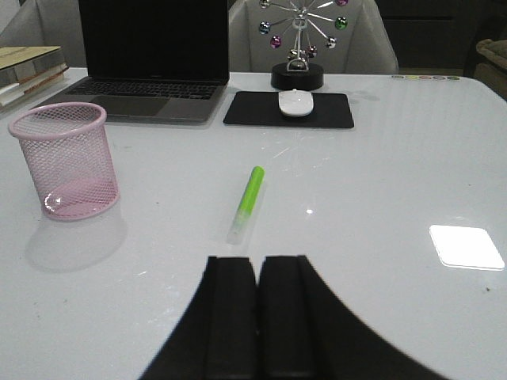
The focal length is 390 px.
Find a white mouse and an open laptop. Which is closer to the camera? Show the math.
White mouse: at (294, 103), depth ≈ 64.3 cm
Open laptop: at (150, 55), depth ≈ 79.5 cm
Compare the depths: 64.3 < 79.5
Closer: white mouse
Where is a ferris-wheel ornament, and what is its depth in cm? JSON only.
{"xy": [299, 40], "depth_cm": 74.5}
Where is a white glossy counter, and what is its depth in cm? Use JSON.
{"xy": [380, 159], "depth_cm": 51.9}
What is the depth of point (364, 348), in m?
0.07
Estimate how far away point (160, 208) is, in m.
0.43
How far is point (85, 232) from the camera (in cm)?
39.4
